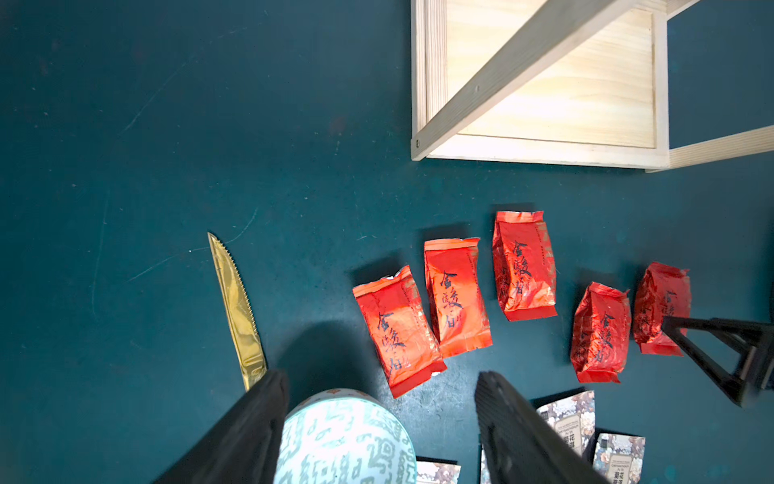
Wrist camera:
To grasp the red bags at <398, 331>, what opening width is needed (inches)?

1.9 in

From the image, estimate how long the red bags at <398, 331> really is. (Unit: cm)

9.3 cm

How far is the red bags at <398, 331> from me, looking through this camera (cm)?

23.1 cm

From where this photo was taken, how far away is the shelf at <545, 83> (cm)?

27.3 cm

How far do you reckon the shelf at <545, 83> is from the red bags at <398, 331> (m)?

0.270 m

